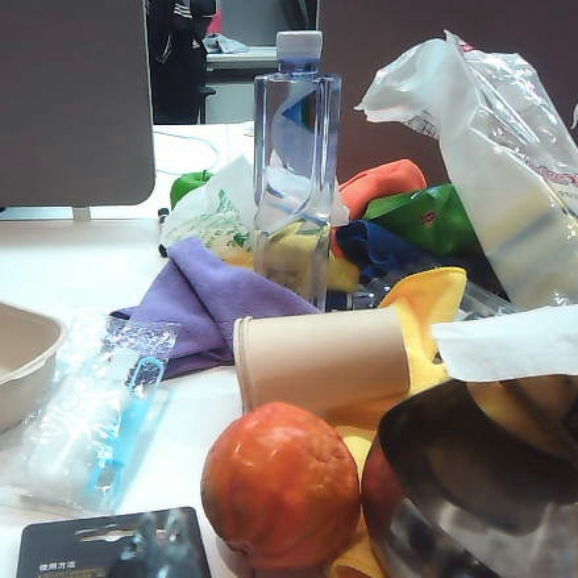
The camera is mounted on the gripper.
The along-axis distance from the fingertips to the orange ball works out to 125 millimetres.
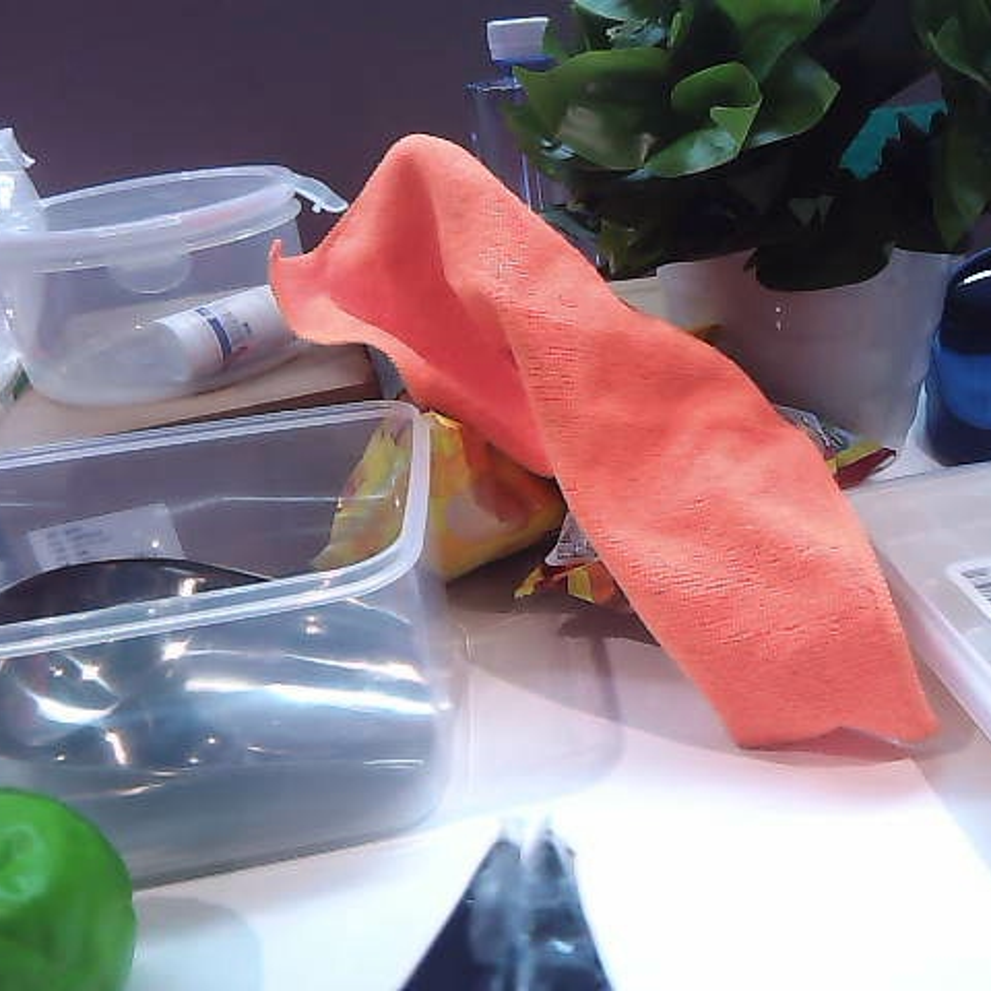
The along-axis distance from the fingertips to the orange towel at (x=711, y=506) works out to 217 millimetres.
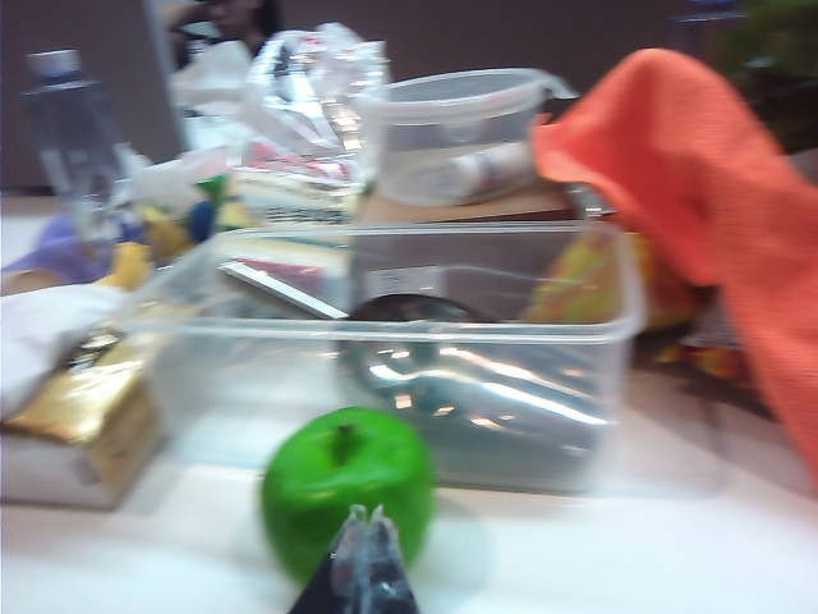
The along-axis distance from the fingertips to the orange cloth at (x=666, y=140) works out to 276 millimetres.
